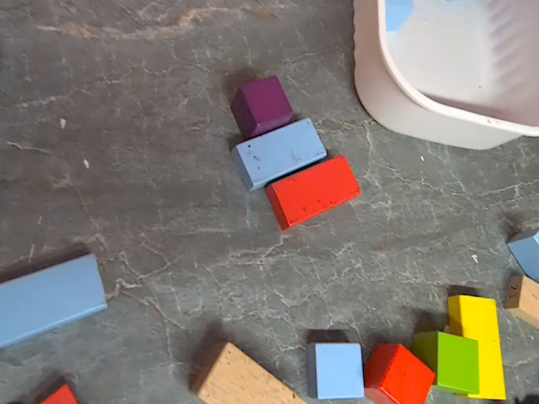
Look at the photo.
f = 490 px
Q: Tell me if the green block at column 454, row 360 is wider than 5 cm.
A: no
